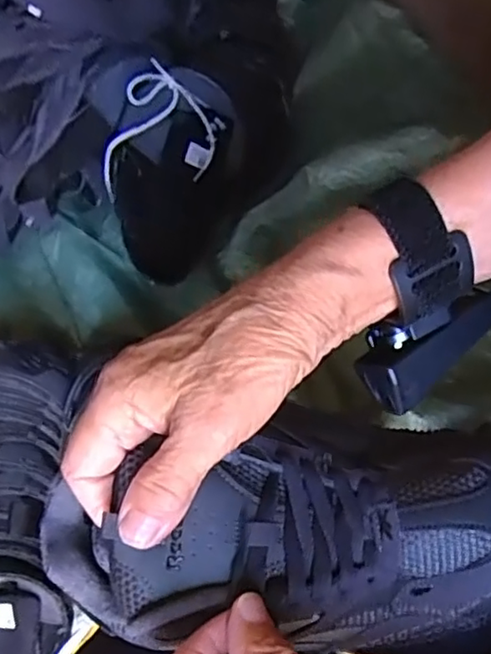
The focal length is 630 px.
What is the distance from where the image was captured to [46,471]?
0.701 m

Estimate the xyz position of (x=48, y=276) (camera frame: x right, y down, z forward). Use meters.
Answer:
(-0.253, -0.050, 0.913)

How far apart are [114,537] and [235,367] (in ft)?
0.290

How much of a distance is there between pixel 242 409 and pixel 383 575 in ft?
0.341

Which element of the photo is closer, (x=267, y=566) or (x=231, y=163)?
(x=267, y=566)

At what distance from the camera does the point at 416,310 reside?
263 mm

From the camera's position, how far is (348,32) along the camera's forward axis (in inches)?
42.39

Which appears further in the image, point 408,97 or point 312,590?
point 408,97

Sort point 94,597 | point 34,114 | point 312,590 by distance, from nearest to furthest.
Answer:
point 312,590 → point 94,597 → point 34,114

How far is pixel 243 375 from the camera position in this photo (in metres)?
0.245

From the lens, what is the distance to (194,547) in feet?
0.851

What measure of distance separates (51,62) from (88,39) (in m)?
0.060

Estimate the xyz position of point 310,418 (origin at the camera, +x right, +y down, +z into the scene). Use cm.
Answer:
(3.6, 5.1, 32.8)

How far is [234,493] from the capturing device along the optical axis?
0.891 feet

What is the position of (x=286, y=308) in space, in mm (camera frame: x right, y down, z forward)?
(18, -4, 252)

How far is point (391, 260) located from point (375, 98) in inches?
32.36

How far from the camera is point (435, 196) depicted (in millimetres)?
253

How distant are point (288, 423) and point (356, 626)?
0.106m

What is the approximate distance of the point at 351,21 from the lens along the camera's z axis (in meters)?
1.079

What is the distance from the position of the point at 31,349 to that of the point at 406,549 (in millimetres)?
578

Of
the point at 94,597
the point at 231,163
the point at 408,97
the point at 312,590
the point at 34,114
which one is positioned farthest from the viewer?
the point at 408,97

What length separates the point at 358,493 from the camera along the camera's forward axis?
280 mm
